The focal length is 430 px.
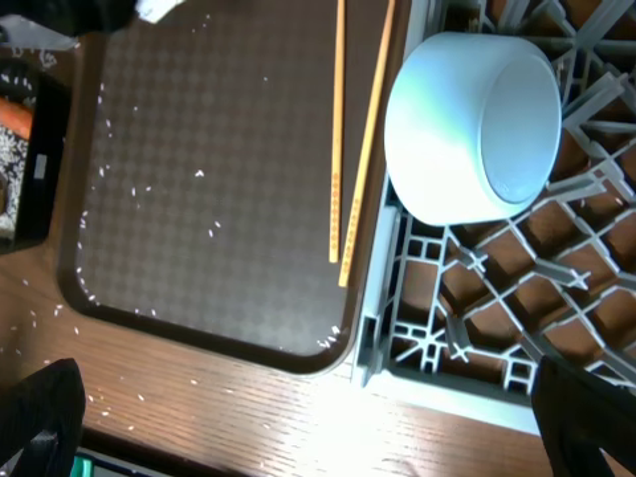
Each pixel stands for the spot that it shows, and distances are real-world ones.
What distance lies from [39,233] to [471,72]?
0.413m

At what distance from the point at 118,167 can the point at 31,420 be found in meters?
0.373

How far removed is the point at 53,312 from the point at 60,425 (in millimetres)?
413

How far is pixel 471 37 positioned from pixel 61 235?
1.292ft

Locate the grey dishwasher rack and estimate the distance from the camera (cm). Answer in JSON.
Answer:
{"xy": [583, 330], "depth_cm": 30.6}

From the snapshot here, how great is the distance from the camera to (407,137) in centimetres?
23.0

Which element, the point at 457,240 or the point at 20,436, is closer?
the point at 20,436

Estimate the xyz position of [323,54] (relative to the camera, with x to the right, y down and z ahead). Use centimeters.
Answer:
(0.5, -15.1, 35.3)

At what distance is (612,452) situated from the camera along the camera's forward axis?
69 mm

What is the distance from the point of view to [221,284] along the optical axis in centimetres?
38.1

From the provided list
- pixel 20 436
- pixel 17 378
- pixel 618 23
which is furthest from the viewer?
pixel 17 378

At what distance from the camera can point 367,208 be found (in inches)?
13.54

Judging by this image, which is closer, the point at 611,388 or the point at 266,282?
the point at 611,388

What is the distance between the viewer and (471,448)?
33.4 centimetres

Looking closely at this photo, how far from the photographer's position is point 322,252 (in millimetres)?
357

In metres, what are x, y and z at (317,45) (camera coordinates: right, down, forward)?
(0.000, -0.160, 0.354)

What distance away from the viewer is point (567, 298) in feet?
0.992

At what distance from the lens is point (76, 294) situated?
16.43 inches

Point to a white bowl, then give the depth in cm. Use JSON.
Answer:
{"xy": [469, 126], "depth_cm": 21.4}
